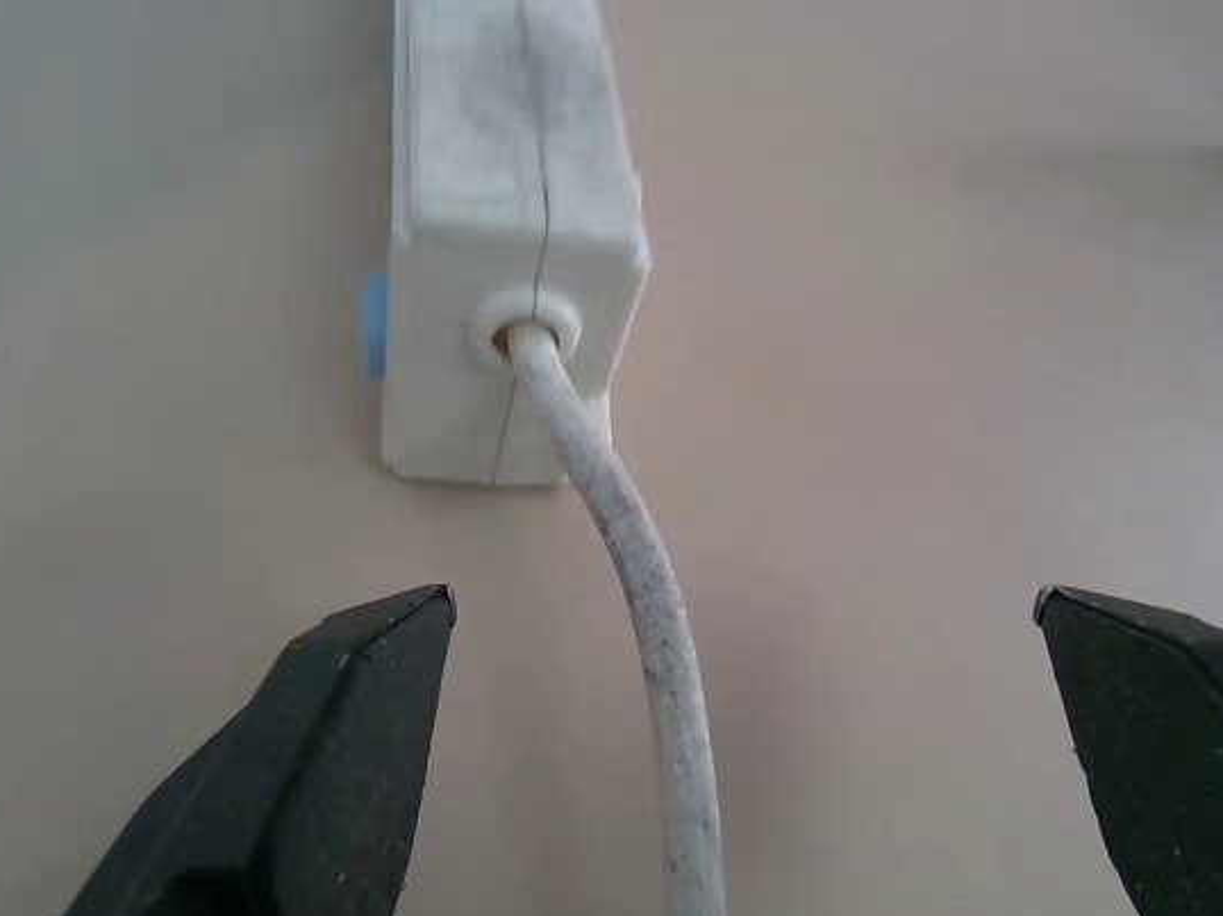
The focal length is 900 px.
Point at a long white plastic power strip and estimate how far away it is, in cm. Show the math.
Pixel: (514, 187)
Edges: (393, 237), (647, 246)
Apparent size = √((647 - 393)² + (246 - 237)²) = 254 px
True size ≈ 3.4 cm
Distance = focal length · true size / apparent size = 900 · 3.4 / 254 = 12.0 cm
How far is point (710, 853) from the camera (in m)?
0.097
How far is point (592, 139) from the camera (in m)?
0.133
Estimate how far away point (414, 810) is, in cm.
8.9
